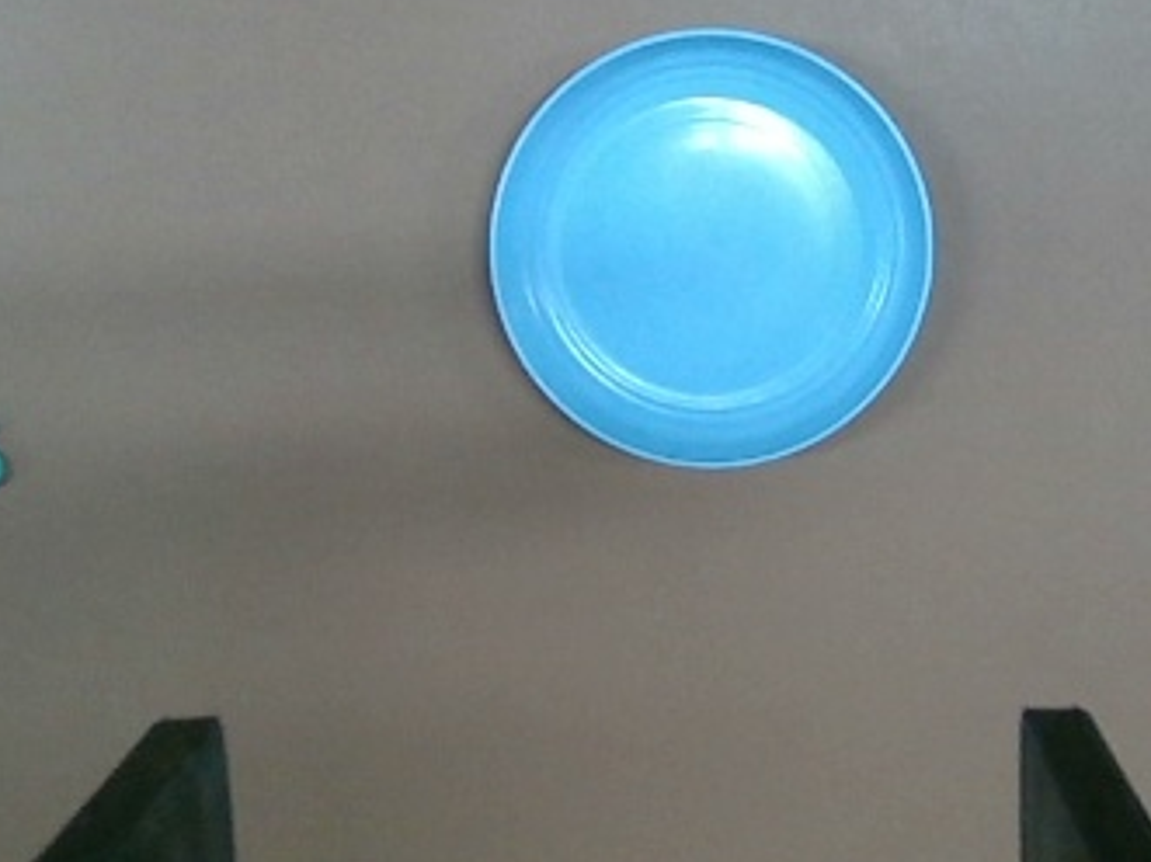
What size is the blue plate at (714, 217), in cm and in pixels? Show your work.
Actual size ≈ 19.6 cm
Opposite edges: (492, 250), (930, 250)
Size in pixels = 930 - 492 = 438 px
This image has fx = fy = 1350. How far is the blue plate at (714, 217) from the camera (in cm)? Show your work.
Distance = focal length · actual size / size in pixels = 1350 · 19.6 / 438 = 60.4 cm
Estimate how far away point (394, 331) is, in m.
0.63
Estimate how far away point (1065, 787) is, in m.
0.13
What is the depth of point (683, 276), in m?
0.62
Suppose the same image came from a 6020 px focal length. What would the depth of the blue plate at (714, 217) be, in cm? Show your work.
Distance = focal length · actual size / size in pixels = 6020 · 19.6 / 438 = 269.4 cm
